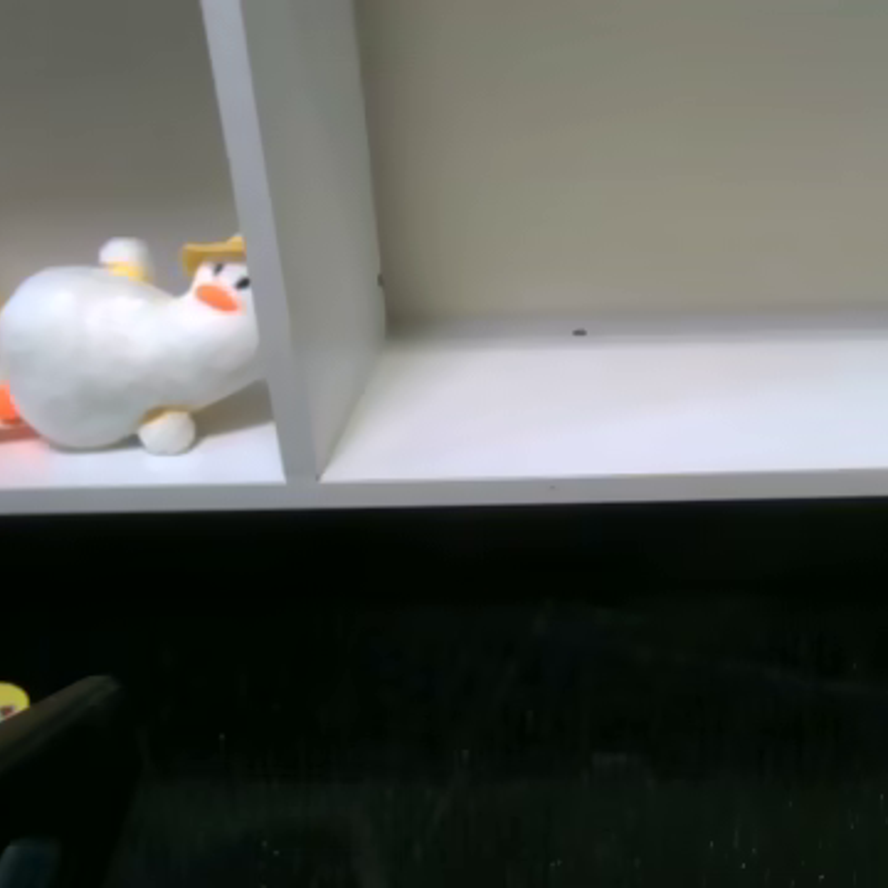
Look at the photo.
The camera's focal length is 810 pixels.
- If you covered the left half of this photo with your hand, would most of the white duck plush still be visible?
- no
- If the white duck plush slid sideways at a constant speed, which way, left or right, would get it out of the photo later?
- right
